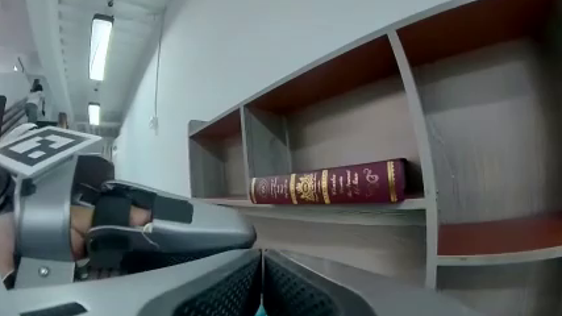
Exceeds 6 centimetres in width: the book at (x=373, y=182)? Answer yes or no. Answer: No
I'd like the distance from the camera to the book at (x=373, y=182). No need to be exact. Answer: Approximately 8 inches
